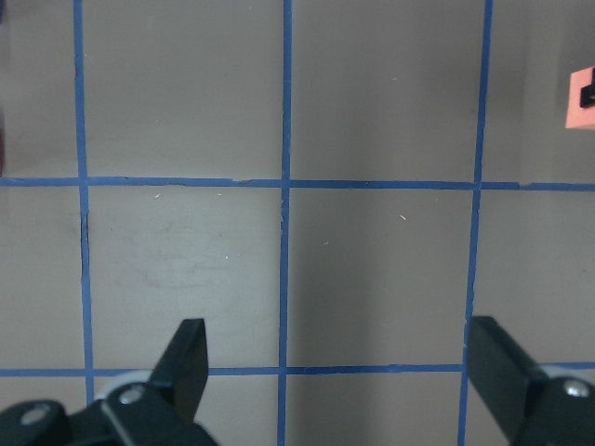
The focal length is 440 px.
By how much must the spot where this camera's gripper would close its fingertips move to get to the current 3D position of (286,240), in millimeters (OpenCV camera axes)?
(-34, -16, 376)

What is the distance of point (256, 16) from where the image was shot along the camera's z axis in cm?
50.6

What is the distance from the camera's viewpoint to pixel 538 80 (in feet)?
1.75

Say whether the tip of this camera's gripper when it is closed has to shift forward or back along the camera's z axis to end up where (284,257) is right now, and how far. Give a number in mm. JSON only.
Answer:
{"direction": "forward", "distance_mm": 378}

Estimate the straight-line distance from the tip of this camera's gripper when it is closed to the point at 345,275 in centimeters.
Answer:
38.8

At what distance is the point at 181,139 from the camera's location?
515 millimetres

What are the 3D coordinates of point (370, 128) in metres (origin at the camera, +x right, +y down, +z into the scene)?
(0.079, -0.113, 0.527)

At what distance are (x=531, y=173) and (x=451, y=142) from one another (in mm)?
111

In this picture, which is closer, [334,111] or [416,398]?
[334,111]

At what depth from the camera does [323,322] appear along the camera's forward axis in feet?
1.80

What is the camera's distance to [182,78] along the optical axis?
0.51 m

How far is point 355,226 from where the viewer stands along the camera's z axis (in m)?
0.54

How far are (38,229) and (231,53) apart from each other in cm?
30.9

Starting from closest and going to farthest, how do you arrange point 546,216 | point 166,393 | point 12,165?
1. point 166,393
2. point 12,165
3. point 546,216

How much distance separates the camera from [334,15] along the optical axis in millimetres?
511

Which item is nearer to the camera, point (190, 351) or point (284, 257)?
point (190, 351)

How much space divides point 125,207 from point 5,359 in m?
0.24

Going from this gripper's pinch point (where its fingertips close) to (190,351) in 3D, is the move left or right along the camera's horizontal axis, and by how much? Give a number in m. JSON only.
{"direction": "left", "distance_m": 0.044}

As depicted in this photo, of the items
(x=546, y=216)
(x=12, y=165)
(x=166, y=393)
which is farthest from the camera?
(x=546, y=216)

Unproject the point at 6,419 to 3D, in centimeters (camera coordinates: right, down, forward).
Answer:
(-6.3, 4.2, 9.1)

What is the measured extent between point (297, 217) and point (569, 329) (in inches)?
15.30

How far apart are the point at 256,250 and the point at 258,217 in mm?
40

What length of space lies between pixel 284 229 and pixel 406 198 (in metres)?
0.16

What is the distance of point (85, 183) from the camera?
0.51 metres

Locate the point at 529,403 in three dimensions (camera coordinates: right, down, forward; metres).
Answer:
(0.054, 0.044, 0.105)

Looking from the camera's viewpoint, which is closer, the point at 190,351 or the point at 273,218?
the point at 190,351

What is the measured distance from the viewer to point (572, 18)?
1.735ft
